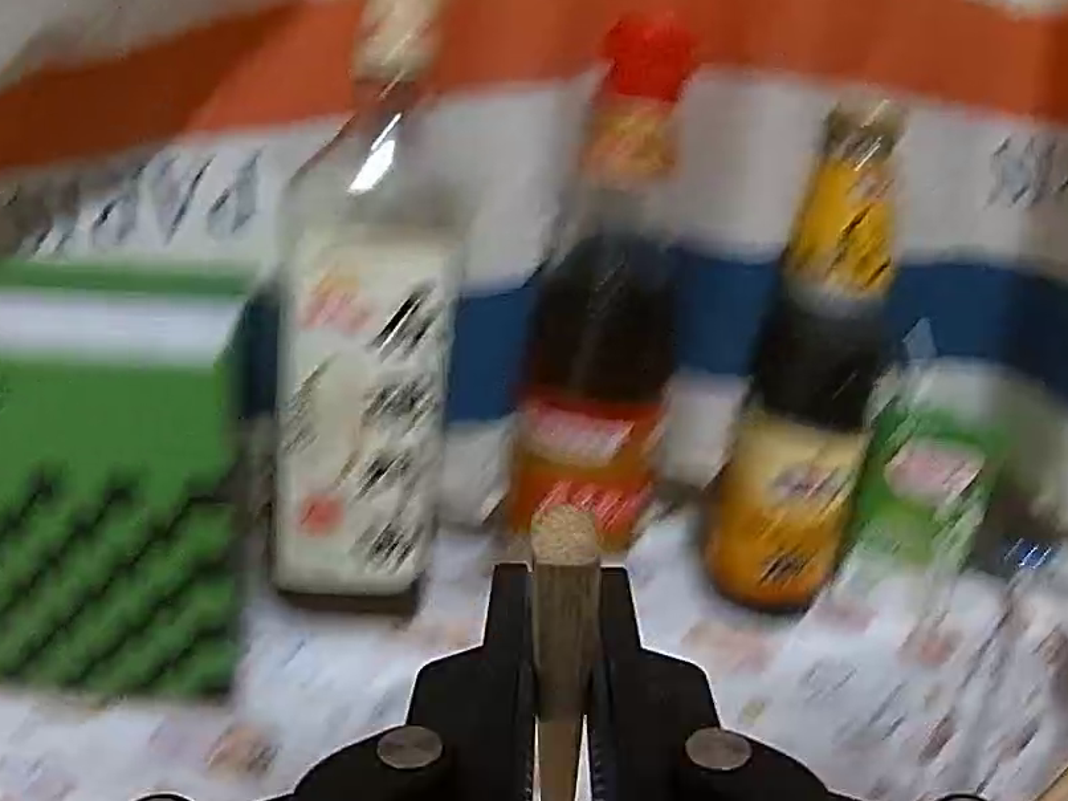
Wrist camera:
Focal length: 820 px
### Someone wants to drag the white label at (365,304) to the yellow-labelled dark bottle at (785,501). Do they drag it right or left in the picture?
Right

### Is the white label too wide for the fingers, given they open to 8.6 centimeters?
Nope

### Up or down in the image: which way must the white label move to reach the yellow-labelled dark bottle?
Down

